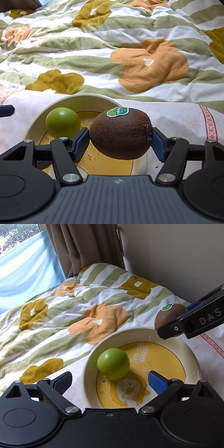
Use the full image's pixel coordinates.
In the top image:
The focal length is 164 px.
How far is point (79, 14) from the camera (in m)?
0.861
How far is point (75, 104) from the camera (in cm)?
26.8
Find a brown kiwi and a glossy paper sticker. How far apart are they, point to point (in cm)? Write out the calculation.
Brown kiwi: pixel (121, 133), depth ~ 12.0 cm
Glossy paper sticker: pixel (117, 111), depth ~ 13.4 cm
Difference across the image ~ 1.6 cm
Depth difference = 13.4 - 12.0 = 1.4 cm
Distance = sqrt(difference across the image**2 + depth difference**2) = sqrt(1.6**2 + 1.4**2) = 2.1 cm
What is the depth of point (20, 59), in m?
0.801
